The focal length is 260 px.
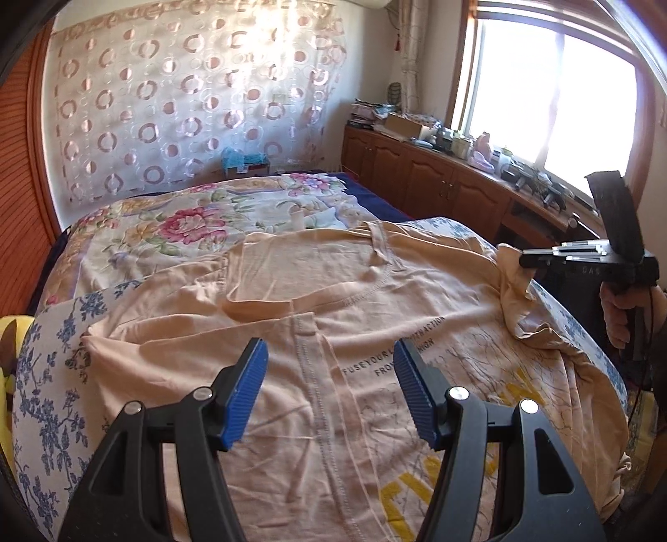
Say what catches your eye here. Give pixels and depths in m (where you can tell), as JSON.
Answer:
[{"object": "wide bed", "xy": [137, 233], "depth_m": 0.747}, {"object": "bright window", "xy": [558, 96]}, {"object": "sheer curtain", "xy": [187, 104], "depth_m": 1.229}, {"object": "floral bedspread", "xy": [179, 221], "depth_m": 0.841}]

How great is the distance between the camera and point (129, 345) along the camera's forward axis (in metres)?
0.15

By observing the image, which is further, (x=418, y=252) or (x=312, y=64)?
(x=312, y=64)

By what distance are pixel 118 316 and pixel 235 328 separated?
4.97 inches

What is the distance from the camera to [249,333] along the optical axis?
18.0cm

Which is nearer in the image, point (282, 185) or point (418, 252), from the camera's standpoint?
point (418, 252)

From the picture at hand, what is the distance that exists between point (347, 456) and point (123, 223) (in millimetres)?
1114

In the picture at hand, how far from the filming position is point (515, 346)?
0.20 metres

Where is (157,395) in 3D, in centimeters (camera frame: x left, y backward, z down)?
(11.2, -12.5, 7.6)

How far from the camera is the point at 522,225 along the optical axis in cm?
100.5

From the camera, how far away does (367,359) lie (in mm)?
188

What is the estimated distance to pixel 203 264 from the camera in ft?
0.76

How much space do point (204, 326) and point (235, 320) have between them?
0.083ft

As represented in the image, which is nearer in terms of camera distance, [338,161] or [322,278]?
[322,278]

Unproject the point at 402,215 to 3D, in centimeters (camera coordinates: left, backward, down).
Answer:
(-30.9, -106.1, -26.6)

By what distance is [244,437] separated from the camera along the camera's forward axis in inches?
5.01

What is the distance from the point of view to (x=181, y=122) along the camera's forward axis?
4.226 ft

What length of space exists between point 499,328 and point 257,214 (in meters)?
0.89
